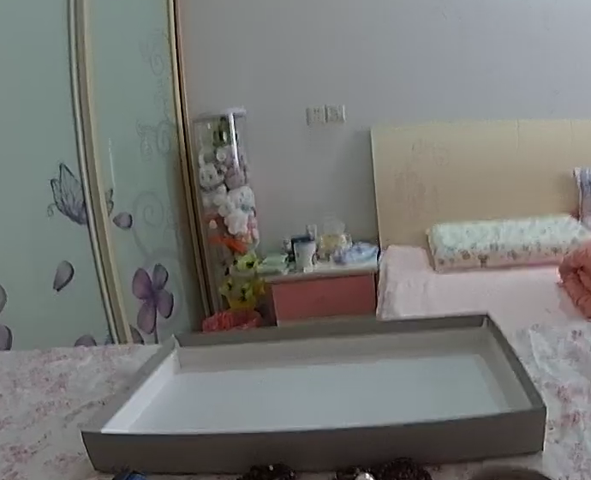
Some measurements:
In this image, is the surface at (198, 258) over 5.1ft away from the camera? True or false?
True.
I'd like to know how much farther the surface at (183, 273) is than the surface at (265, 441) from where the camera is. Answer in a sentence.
From the viewpoint, the surface at (183, 273) is farther than the surface at (265, 441) by approximately 6.8ft.
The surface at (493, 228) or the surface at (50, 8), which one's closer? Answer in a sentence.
Of the surface at (50, 8) and the surface at (493, 228), the shallower in depth is the surface at (50, 8).
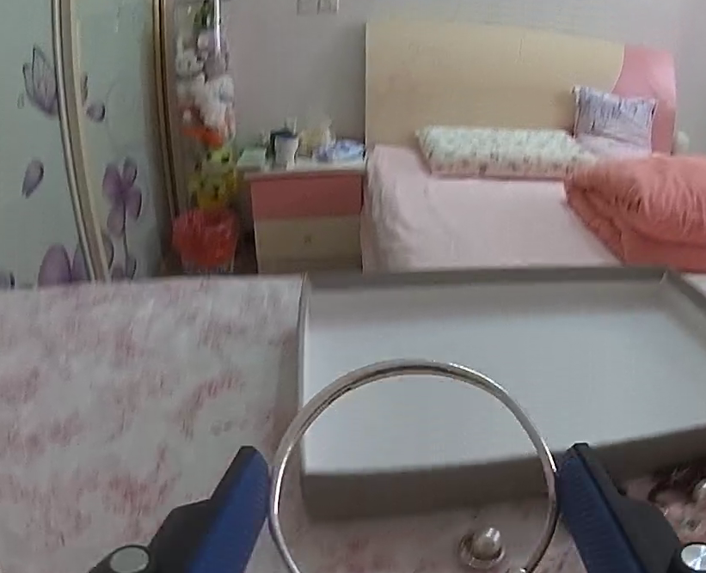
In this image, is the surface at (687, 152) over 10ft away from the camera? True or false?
False.
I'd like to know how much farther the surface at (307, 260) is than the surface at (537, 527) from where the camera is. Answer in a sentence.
From the viewpoint, the surface at (307, 260) is farther than the surface at (537, 527) by approximately 6.2ft.
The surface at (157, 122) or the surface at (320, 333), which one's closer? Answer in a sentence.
Of the surface at (320, 333) and the surface at (157, 122), the shallower in depth is the surface at (320, 333).
